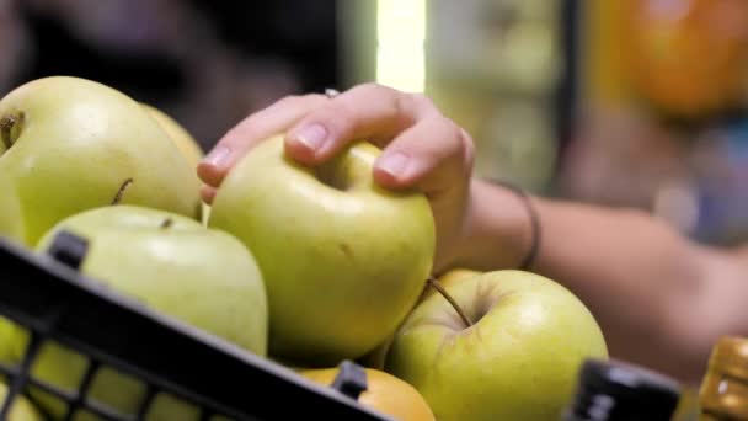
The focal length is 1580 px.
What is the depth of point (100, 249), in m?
0.437
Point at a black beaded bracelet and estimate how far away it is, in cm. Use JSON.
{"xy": [533, 223], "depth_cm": 87.4}
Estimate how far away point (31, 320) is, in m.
0.394
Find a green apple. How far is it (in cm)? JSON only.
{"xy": [326, 249], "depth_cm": 48.6}
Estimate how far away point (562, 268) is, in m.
0.909
